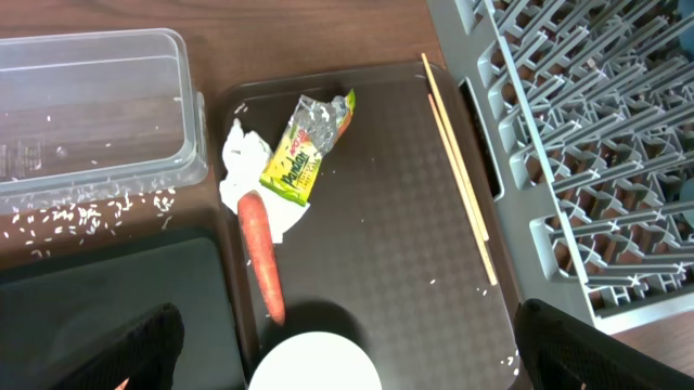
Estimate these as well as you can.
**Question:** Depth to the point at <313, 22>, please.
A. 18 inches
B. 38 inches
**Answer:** A. 18 inches

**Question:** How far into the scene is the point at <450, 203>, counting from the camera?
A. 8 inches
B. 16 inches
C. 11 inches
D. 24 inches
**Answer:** B. 16 inches

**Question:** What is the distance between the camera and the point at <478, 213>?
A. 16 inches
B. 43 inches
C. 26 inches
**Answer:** A. 16 inches

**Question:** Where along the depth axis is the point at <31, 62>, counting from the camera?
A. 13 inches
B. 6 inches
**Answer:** A. 13 inches

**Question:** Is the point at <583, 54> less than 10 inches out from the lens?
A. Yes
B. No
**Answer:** B. No

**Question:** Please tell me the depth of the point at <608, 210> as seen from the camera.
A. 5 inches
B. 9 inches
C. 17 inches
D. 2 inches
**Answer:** C. 17 inches

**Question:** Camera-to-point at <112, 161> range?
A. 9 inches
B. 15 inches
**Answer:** B. 15 inches

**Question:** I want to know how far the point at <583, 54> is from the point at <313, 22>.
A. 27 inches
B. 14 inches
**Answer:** B. 14 inches

